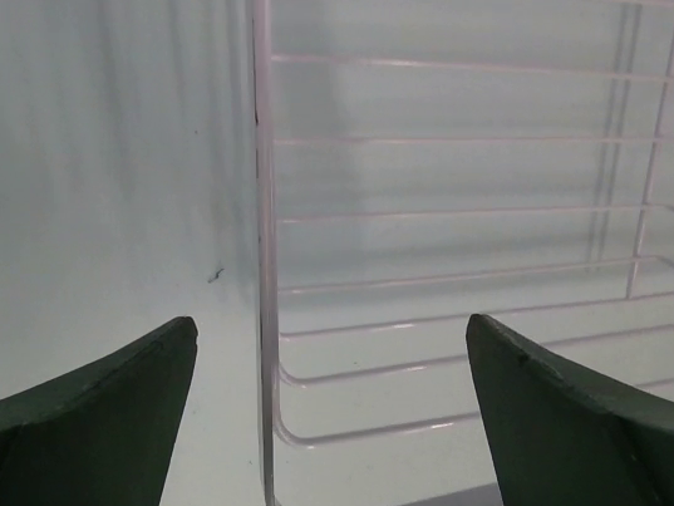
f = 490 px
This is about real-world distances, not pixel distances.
<question>Next, the distance between the spot at pixel (360, 79) and the spot at pixel (624, 303).</question>
<answer>Somewhere around 205 millimetres.</answer>
<question>Next, the distance between the spot at pixel (601, 40) and the spot at pixel (249, 147).</question>
<answer>Somewhere around 175 millimetres.</answer>
<question>Next, the distance between the spot at pixel (191, 153) and the spot at pixel (280, 242).</question>
<answer>Somewhere around 51 millimetres.</answer>
<question>Range to the spot at pixel (624, 303)?</question>
<answer>About 284 millimetres.</answer>
<question>Tell me if the spot at pixel (83, 430) is nearer to the camera than 60 millimetres. Yes or no?</question>
<answer>no</answer>
<question>depth of the spot at pixel (280, 242)</question>
<answer>Its depth is about 212 millimetres.</answer>
<question>Give me the range from the camera to the spot at pixel (601, 40).</question>
<answer>I'd say 233 millimetres.</answer>
<question>Looking at this photo, what's the depth of the spot at pixel (360, 79)?</question>
<answer>Looks like 204 millimetres.</answer>
